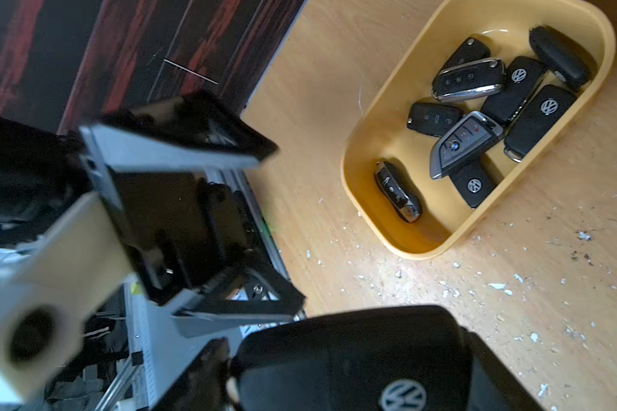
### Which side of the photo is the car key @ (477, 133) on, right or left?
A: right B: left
A

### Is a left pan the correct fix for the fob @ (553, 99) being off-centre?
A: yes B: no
B

